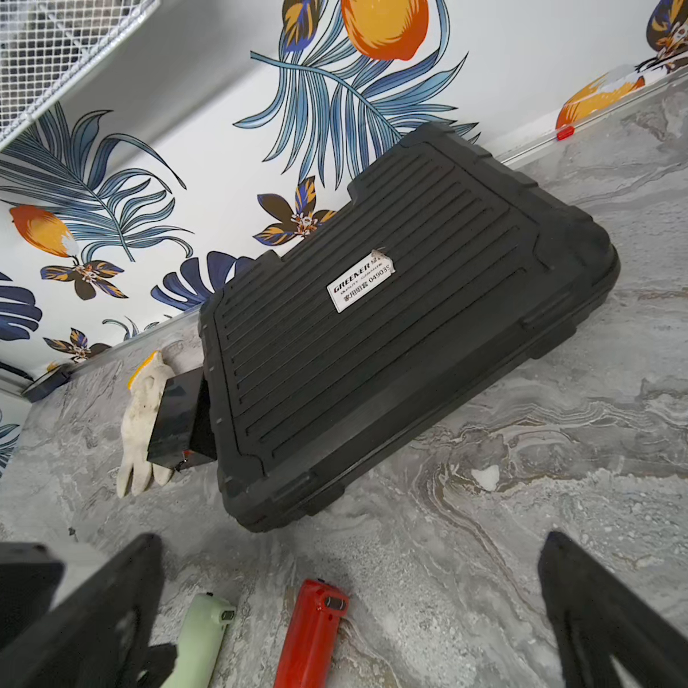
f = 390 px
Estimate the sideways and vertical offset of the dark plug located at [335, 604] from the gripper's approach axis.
Left: 16 millimeters / down: 212 millimeters.

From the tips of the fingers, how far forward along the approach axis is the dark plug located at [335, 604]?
114 millimeters.

